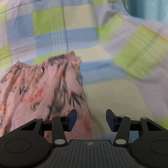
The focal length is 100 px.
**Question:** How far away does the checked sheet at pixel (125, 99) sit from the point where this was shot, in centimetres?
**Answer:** 21 centimeters

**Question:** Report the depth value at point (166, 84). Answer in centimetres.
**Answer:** 22 centimeters

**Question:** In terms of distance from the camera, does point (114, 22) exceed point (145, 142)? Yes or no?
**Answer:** Yes

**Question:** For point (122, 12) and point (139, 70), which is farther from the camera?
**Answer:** Point (122, 12)

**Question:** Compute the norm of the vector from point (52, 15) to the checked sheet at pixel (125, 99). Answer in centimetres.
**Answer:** 57 centimeters

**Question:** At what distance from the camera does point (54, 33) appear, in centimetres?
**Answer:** 52 centimeters

